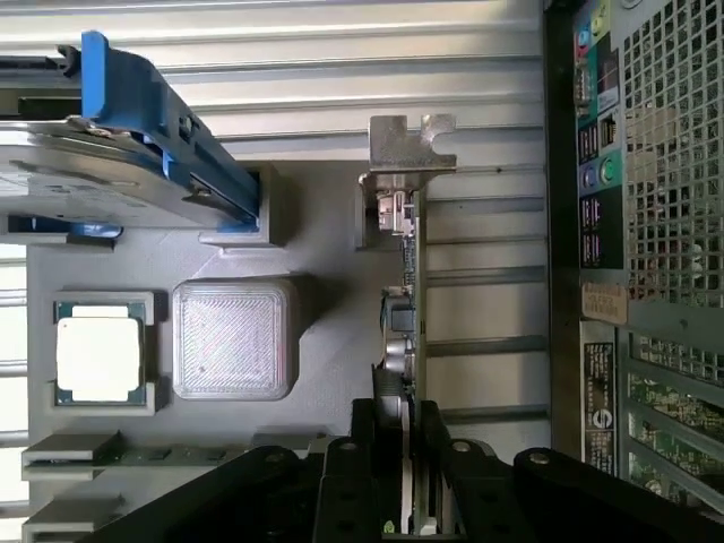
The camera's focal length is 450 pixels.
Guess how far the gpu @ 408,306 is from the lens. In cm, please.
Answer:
about 14.6 cm
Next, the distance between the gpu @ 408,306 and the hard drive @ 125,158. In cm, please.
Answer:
about 9.1 cm
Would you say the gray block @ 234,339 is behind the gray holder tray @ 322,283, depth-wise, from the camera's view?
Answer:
no
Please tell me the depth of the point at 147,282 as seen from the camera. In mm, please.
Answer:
about 240 mm
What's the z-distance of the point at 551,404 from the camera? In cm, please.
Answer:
about 23.4 cm
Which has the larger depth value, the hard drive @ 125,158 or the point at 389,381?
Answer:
the point at 389,381
